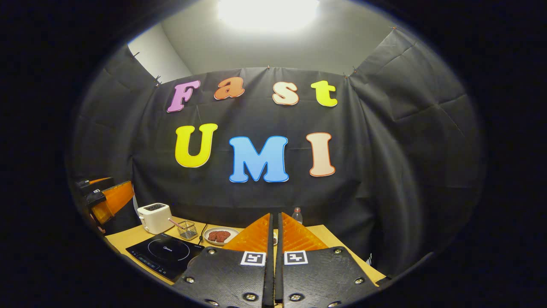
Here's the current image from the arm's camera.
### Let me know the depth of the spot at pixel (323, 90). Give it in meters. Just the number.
0.931

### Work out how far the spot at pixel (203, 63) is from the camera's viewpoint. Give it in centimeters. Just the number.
192.3

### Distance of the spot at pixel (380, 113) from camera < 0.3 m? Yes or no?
No.

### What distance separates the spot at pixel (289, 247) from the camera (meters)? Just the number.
0.076

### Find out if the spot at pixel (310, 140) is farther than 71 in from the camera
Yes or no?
No.

